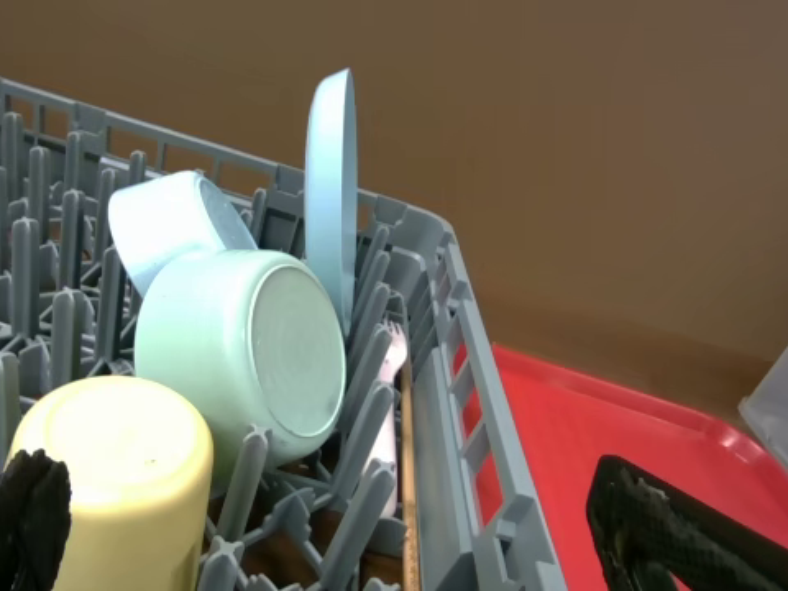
- approach-axis distance from the jaw tips to the yellow cup: 0.05 metres
